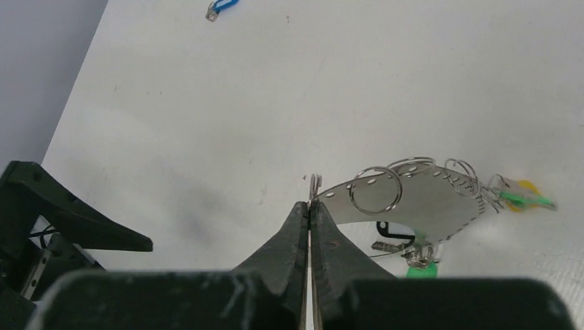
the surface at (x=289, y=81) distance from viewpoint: 411 mm
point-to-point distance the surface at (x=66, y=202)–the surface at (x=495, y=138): 347 mm
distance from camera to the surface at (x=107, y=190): 574 mm
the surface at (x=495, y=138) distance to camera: 273 mm
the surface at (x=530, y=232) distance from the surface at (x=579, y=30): 158 mm
